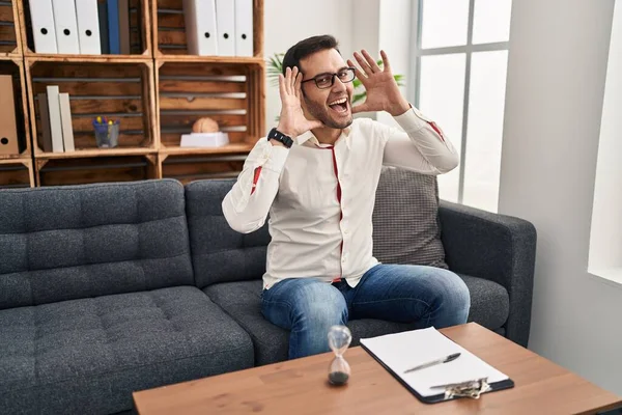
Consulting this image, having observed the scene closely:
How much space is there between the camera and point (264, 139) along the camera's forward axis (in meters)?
1.75

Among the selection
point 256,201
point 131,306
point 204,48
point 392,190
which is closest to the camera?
point 256,201

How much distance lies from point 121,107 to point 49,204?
1.10 m

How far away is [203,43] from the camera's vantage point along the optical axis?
112 inches

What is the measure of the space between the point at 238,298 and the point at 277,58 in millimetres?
1449

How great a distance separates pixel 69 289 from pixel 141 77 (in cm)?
134

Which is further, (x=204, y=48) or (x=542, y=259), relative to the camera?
(x=204, y=48)

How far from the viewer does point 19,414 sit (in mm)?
1527

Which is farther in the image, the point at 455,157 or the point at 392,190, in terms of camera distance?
the point at 392,190

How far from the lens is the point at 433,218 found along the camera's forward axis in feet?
7.89

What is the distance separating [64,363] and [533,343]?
1.73 metres

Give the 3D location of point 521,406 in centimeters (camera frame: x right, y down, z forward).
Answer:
(41, 39, 118)

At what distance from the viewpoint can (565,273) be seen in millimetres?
2225

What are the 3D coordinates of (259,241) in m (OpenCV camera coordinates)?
(-0.20, 0.13, 2.36)

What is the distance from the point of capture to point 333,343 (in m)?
1.25

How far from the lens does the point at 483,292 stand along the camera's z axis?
2.08 meters

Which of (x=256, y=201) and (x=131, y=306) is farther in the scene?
(x=131, y=306)

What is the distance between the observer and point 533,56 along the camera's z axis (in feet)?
7.51

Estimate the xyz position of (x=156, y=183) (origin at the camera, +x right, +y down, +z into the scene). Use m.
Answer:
(-0.58, -0.09, 2.25)

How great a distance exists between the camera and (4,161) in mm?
2598

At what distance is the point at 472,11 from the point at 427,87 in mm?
492

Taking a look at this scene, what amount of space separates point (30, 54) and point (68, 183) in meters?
0.68

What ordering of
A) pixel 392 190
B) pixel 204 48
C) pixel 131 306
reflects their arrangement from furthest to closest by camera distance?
pixel 204 48, pixel 392 190, pixel 131 306
